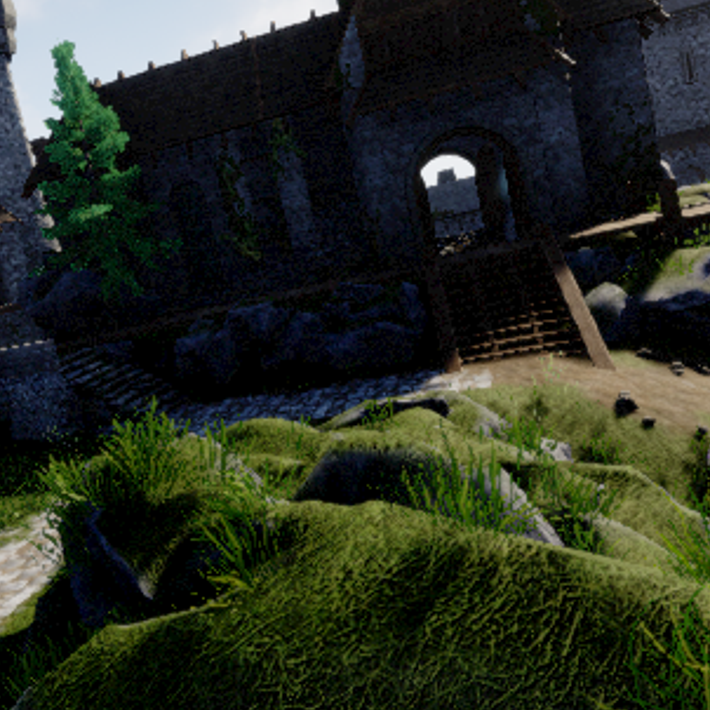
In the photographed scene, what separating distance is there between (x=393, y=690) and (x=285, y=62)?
84.4ft

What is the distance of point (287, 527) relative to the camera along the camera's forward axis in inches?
246

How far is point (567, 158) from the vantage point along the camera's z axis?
23227mm

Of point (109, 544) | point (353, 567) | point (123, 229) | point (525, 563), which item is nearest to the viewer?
point (525, 563)

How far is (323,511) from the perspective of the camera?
6.35m

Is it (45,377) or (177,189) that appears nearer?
(45,377)

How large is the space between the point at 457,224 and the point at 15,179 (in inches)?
1367

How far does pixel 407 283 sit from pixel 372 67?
23.4ft

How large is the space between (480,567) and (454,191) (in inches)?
2303

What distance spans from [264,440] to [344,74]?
14996mm

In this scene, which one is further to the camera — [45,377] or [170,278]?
[170,278]

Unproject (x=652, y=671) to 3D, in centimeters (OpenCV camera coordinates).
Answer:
(134, 147, 390)

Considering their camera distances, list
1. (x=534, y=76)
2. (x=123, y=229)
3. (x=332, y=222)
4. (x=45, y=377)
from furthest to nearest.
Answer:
(x=332, y=222)
(x=123, y=229)
(x=534, y=76)
(x=45, y=377)

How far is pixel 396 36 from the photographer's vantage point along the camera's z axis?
22.8 meters

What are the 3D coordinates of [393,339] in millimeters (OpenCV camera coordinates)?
(836, -425, 19658)

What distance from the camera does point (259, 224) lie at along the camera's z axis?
27120 mm

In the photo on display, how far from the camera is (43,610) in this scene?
759 cm

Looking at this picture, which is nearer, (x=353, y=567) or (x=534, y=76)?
(x=353, y=567)

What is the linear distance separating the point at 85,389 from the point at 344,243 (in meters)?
11.3

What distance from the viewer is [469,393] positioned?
16.0 meters

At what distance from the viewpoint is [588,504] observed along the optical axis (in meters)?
8.90

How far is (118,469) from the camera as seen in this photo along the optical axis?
7.52 m

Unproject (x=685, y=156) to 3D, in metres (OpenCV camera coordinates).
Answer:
(22.02, -13.83, 56.75)
